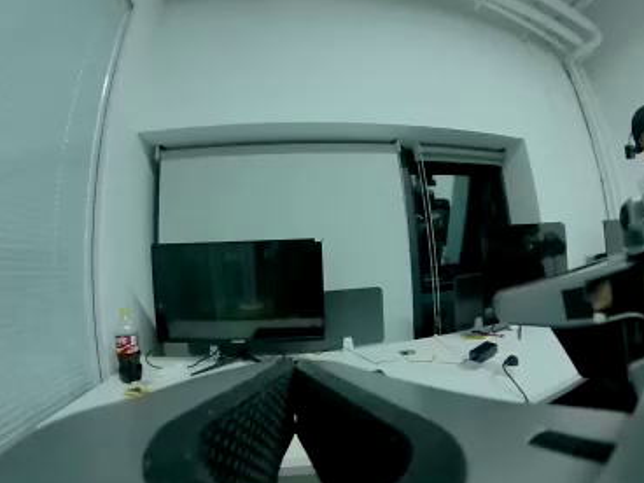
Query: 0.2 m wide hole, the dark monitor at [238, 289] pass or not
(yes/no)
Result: no
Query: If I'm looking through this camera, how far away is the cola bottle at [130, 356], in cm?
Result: about 74.2 cm
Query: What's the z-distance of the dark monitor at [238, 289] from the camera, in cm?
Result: about 91.0 cm
